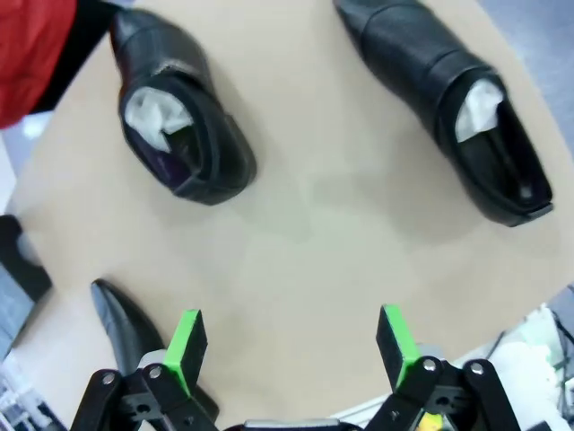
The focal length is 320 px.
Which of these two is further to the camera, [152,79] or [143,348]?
[143,348]

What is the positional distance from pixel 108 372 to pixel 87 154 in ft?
1.306

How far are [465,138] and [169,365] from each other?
24.5 cm

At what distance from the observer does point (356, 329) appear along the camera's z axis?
345 mm

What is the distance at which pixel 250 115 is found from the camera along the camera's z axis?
32.0cm

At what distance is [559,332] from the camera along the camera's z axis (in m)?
0.387

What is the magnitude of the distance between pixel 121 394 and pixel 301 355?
0.315 m

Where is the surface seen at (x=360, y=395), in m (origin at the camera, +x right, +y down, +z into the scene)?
(0.093, 0.219, 0.364)

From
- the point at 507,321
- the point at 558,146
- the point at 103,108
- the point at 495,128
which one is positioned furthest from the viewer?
the point at 103,108

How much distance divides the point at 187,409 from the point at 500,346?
20.55 inches

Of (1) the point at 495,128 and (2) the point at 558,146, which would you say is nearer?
(1) the point at 495,128

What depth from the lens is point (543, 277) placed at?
27.7 centimetres

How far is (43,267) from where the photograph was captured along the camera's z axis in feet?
1.538

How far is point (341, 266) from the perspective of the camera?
33.2 cm

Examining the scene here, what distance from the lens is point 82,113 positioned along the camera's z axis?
14.71 inches

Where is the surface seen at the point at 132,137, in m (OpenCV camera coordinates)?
(-0.140, -0.077, 0.266)

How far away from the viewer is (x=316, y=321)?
1.162 ft

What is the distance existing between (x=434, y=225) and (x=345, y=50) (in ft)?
0.629

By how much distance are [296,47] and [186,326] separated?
0.280m

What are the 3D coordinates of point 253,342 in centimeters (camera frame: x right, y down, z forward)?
(-4.2, 14.8, 38.2)

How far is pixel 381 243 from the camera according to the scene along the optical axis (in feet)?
1.038

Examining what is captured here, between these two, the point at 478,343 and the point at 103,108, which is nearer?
the point at 478,343

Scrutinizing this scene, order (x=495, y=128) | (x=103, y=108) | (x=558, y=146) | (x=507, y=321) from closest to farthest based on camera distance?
(x=495, y=128)
(x=558, y=146)
(x=507, y=321)
(x=103, y=108)
